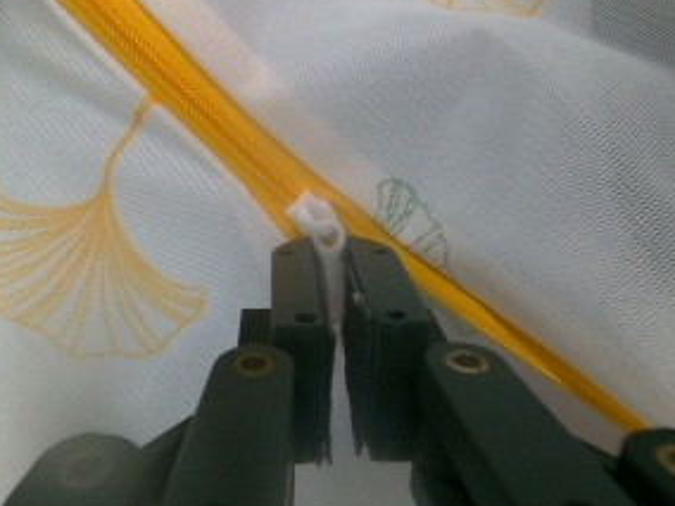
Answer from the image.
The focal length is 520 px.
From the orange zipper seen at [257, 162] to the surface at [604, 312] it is 9.1 centimeters.
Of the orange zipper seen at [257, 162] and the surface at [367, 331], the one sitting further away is the orange zipper seen at [257, 162].
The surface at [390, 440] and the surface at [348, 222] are 5.5 centimeters apart.
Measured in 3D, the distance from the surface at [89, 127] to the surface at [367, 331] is 9.3 centimeters.
